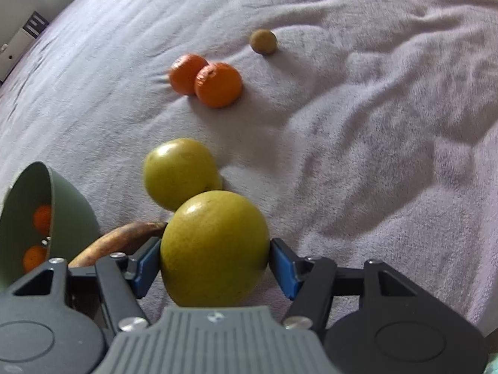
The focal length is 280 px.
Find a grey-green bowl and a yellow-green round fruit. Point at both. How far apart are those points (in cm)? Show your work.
Grey-green bowl: pixel (73, 225), depth ≈ 23.5 cm
Yellow-green round fruit: pixel (215, 243), depth ≈ 11.1 cm
Difference across the image ≈ 13.3 cm
Depth difference = 23.5 - 11.1 = 12.4 cm
Straight-line distance = √(difference across the image² + depth difference²) = √(13.3² + 12.4²) = 18.2 cm
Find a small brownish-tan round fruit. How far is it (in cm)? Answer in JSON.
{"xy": [263, 40], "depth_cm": 25.1}
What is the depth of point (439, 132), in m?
0.160
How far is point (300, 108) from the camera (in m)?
0.228
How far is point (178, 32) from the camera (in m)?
0.376
